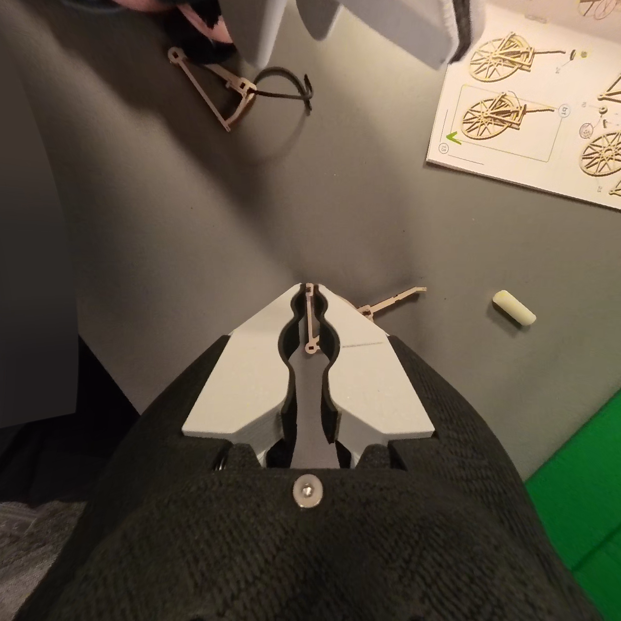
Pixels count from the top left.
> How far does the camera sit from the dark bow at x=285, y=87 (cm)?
Around 14.7 centimeters
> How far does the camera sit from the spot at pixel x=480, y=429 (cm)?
Around 6.5 centimeters
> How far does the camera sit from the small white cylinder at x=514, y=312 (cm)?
Around 16.9 centimeters
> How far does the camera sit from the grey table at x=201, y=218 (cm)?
Around 15.5 centimeters
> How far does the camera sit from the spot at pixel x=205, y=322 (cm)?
Around 16.5 centimeters
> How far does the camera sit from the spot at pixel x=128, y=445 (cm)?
Around 6.2 centimeters
